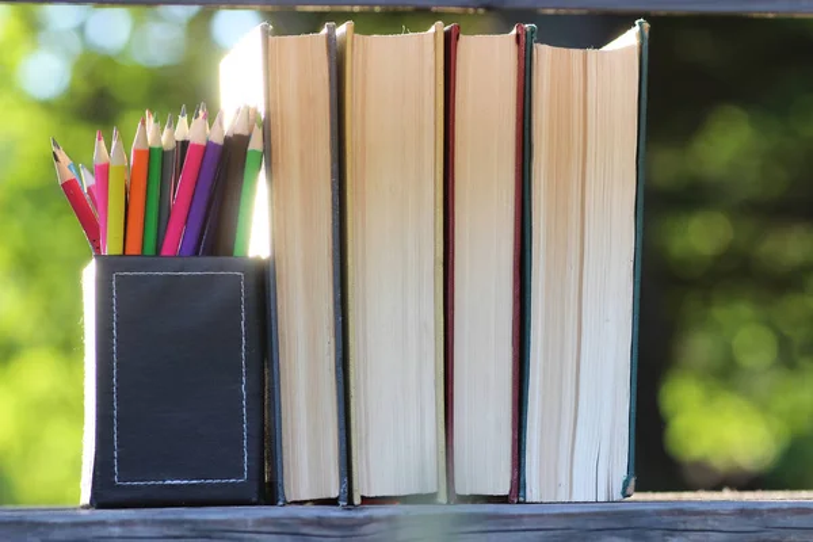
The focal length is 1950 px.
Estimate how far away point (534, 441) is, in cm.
82.9
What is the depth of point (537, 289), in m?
0.823
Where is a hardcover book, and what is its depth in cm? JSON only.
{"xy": [394, 259], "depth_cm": 82.0}
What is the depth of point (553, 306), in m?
0.825
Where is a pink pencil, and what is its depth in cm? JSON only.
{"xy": [186, 187], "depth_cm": 81.4}
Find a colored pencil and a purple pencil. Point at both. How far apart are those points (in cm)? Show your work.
Colored pencil: pixel (232, 189), depth ≈ 82.7 cm
Purple pencil: pixel (203, 190), depth ≈ 81.5 cm
Offset in the image plane ≈ 1.1 cm
Depth offset = 82.7 - 81.5 = 1.2 cm
Total distance = √(offset in the image plane² + depth offset²) = √(1.1² + 1.2²) = 1.6 cm
